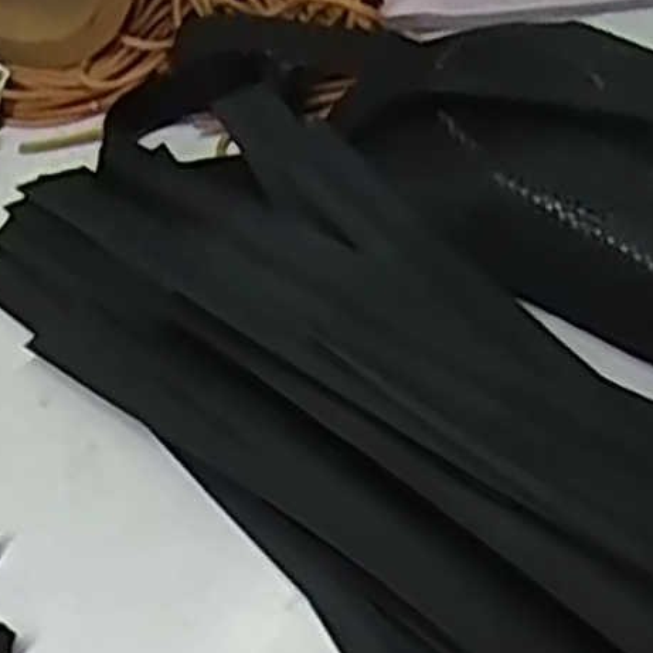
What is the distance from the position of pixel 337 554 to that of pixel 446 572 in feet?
0.123

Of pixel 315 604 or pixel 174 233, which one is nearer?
pixel 315 604

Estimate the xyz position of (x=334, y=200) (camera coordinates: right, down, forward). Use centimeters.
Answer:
(0.4, -5.4, 48.1)

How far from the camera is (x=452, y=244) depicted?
1.554 feet

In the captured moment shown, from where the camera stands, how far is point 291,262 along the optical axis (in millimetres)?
471

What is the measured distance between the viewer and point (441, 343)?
0.455m

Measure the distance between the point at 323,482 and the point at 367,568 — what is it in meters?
0.036

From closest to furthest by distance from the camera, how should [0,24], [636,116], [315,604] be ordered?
[315,604] < [636,116] < [0,24]

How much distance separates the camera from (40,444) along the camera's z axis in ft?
1.420

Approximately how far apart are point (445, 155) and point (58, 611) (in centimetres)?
24.2

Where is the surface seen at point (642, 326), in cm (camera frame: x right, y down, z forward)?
(12.7, 0.0, 45.4)

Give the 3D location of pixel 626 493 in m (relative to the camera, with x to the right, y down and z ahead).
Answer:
(0.108, 0.060, 0.407)

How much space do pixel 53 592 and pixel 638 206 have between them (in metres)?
0.265

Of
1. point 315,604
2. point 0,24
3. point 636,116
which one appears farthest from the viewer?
point 0,24

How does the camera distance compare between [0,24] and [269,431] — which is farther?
[0,24]

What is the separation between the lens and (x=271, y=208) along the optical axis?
48.2cm

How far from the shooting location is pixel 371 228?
0.475m

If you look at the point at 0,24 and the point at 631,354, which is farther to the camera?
the point at 0,24

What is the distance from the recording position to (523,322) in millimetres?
461

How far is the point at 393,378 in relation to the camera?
17.09 inches

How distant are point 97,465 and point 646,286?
0.224m

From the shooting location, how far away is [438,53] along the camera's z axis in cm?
52.0

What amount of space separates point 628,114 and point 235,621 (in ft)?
0.788
